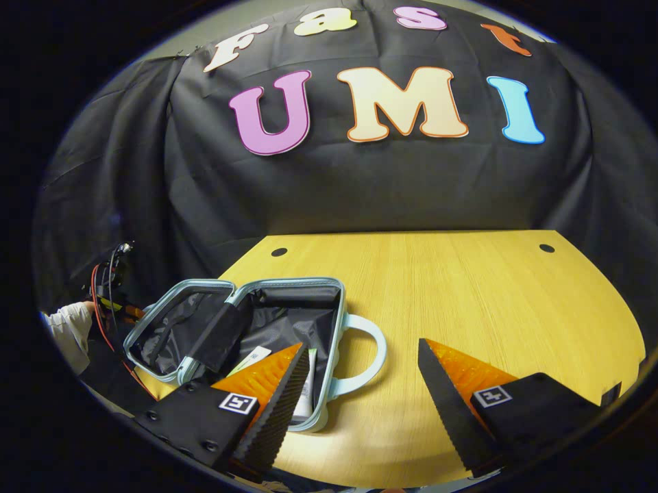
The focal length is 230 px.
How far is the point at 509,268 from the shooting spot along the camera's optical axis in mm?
410

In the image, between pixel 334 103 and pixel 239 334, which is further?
pixel 334 103

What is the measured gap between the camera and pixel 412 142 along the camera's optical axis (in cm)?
52.6

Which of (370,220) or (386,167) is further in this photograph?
(370,220)

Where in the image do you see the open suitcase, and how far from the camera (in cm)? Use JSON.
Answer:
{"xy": [234, 329], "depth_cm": 38.2}

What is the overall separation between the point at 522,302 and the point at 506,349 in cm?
14.5

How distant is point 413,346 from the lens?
310 mm

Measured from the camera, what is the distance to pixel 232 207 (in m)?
0.74

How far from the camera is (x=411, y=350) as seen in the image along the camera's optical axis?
0.992 feet

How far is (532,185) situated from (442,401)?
800 mm

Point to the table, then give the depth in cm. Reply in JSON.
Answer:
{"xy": [469, 294], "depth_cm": 38.0}

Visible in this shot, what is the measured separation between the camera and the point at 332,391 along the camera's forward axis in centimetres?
21.2

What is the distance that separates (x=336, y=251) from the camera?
0.64 meters

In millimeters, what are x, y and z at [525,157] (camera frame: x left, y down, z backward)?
(-615, -343, -433)

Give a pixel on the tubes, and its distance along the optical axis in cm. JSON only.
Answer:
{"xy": [305, 399], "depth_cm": 23.9}

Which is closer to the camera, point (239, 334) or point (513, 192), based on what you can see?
point (239, 334)

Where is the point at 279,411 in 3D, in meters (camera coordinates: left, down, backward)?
(0.027, 0.086, -0.073)

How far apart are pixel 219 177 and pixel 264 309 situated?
0.55 metres

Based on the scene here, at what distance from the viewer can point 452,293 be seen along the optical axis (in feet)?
1.30

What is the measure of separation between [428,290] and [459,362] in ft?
1.19
